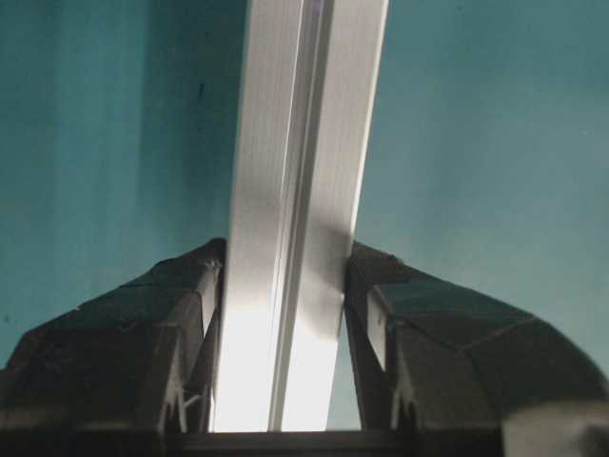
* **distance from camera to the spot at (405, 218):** 0.263m
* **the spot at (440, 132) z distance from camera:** 0.251m
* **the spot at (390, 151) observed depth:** 0.253m
